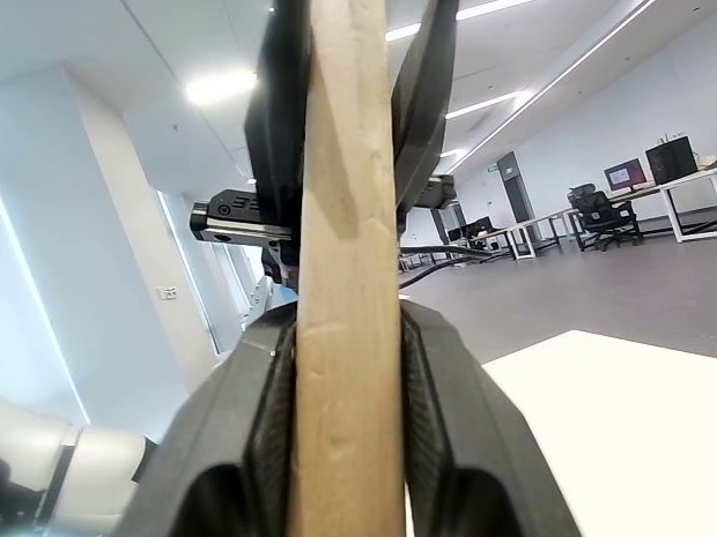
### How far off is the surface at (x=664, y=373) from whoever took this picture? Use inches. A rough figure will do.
It's 20 in away.

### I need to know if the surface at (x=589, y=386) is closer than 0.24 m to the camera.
No

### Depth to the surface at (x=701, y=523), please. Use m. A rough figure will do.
The camera is 0.27 m from the surface at (x=701, y=523).

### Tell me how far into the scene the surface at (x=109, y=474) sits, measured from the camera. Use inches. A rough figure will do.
9 in from the camera.

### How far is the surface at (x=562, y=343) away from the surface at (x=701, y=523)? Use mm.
The distance is about 476 mm.

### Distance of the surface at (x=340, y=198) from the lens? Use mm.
That's 78 mm.

